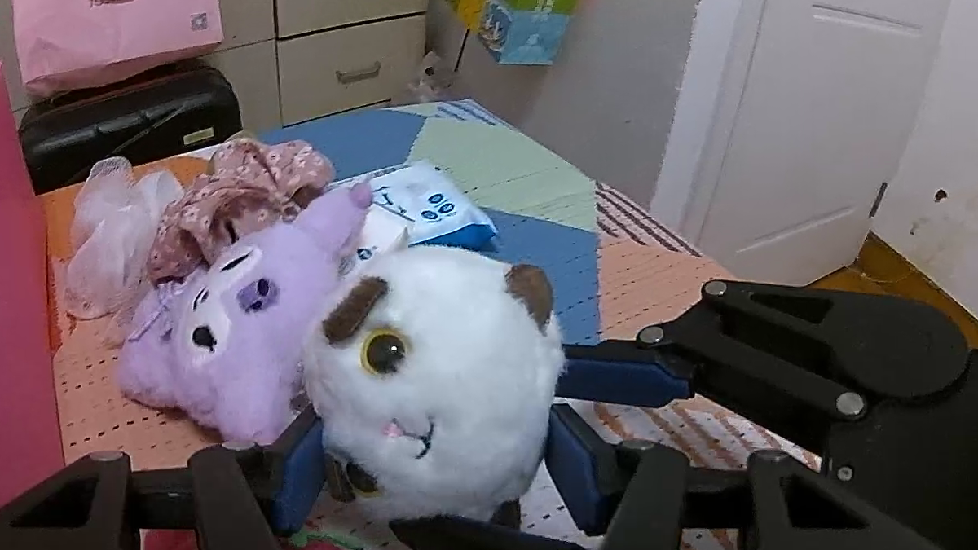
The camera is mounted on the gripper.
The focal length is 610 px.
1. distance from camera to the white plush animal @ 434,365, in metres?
Depth: 0.126 m.
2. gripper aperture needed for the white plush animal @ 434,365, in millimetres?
It measures about 57 mm.
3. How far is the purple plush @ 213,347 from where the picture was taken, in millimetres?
I'd estimate 181 mm.
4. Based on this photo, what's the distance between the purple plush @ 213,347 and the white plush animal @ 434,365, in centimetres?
My estimate is 8.8 cm.
